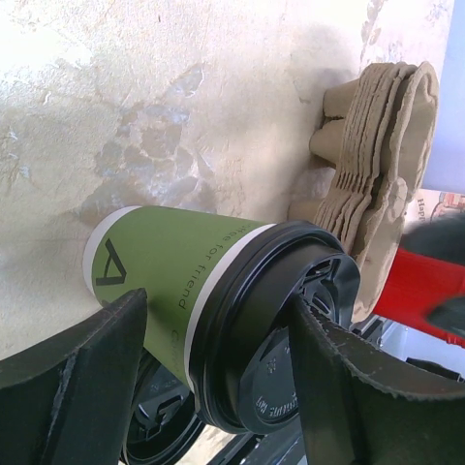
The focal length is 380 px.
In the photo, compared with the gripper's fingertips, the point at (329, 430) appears lower.
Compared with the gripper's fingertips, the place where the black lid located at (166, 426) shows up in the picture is lower.
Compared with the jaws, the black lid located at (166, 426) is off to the left.
